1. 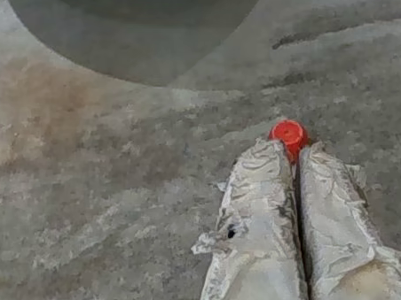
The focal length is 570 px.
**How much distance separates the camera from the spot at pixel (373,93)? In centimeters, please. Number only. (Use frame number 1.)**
93.7

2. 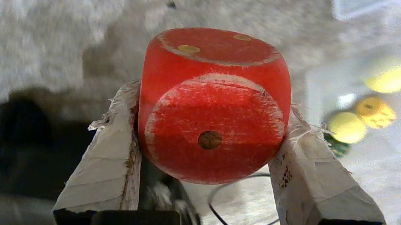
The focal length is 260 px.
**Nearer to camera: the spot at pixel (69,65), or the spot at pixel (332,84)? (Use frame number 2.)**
spot at pixel (69,65)

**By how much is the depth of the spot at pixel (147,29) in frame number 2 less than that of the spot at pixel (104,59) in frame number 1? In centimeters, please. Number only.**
67.5

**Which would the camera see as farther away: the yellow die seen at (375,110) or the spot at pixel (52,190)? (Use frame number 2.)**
yellow die seen at (375,110)

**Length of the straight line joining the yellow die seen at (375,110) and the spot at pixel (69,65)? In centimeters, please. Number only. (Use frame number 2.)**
59.6

